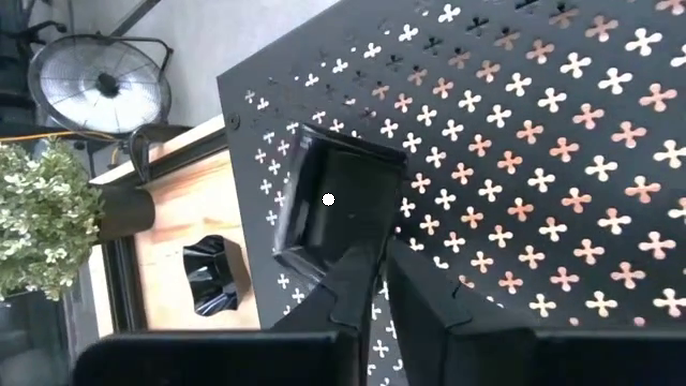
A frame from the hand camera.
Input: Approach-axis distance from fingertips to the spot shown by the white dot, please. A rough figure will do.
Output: 25 millimetres more.
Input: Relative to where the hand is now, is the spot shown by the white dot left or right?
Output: The spot shown by the white dot? left.
